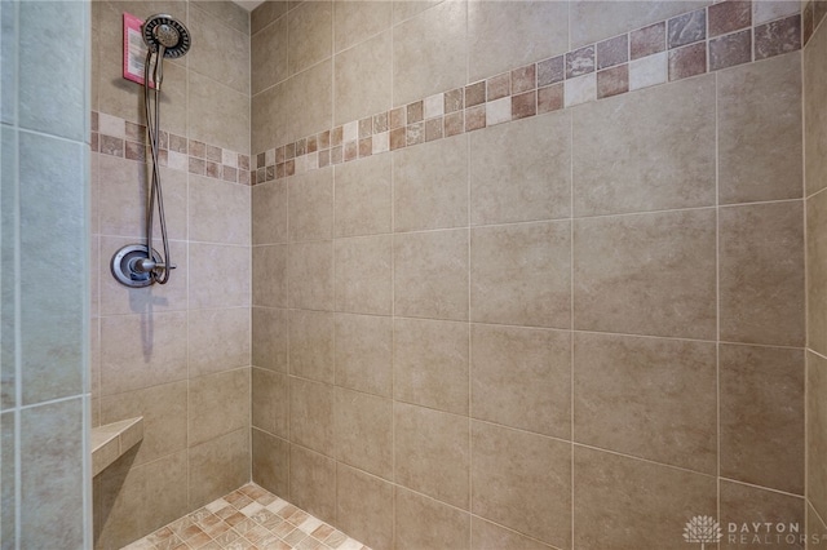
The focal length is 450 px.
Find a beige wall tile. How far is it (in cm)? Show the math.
Position in the image: (760, 131)
Edges: (755, 200), (766, 60)
Size in the image = √((766 - 755)² + (200 - 60)²) = 140 px
True size ≈ 34.0 cm
Depth = focal length · true size / size in the image = 450 · 34.0 / 140 = 109.3 cm
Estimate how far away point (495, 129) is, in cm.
140.6
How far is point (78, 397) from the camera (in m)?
0.72
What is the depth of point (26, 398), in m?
0.68
